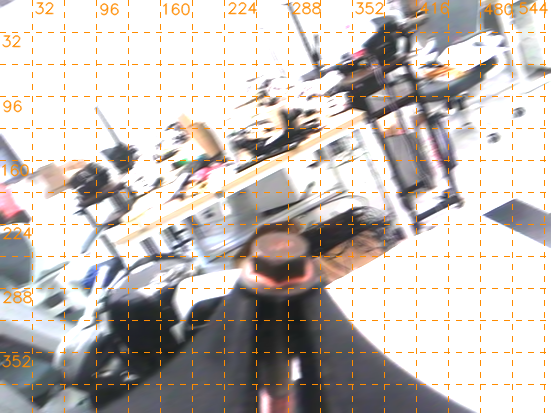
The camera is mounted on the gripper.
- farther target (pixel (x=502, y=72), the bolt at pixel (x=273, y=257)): pixel (x=502, y=72)
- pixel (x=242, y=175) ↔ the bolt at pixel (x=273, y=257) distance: 1.70 meters
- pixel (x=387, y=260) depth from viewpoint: 0.77 meters
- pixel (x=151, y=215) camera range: 1.89 meters
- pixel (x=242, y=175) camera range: 1.80 meters
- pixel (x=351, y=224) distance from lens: 2.12 meters
